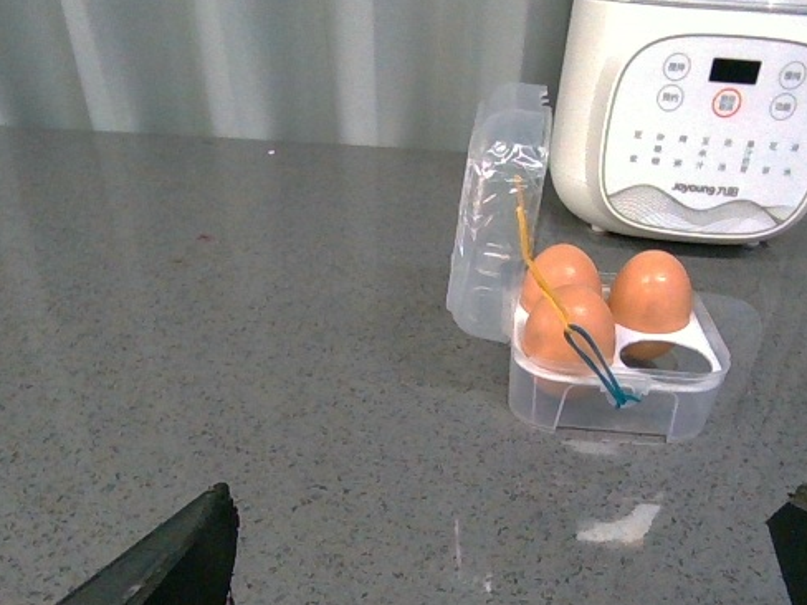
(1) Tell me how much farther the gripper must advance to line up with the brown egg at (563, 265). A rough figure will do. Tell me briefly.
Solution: Around 23 centimeters to go.
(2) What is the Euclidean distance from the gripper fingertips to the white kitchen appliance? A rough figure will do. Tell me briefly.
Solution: 43 centimeters, roughly.
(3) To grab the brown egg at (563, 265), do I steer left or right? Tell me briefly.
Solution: The brown egg at (563, 265)? right.
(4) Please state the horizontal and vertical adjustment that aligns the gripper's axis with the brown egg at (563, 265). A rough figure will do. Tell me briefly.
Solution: Shift 5 centimeters to the right and 5 centimeters down.
